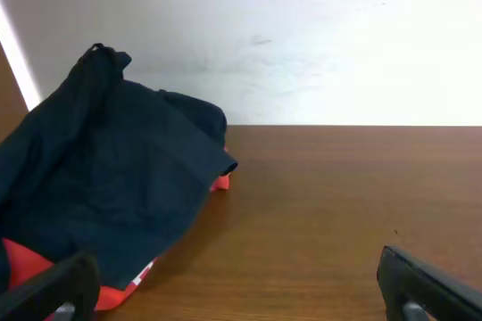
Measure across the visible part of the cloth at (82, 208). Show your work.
True size ≈ 19.1 cm
Opposite edges: (11, 133), (141, 269)
Apparent size = √((141 − 11)² + (269 − 133)²) = 188 px
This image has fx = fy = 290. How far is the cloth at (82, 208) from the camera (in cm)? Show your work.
Depth = focal length × true size ÷ apparent size = 290 × 19.1 ÷ 188 = 29.5 cm
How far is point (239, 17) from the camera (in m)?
0.53
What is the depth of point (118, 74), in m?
0.38
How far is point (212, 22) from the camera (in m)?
0.54
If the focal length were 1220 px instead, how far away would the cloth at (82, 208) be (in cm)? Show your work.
Depth = focal length × true size ÷ apparent size = 1220 × 19.1 ÷ 188 = 123.9 cm
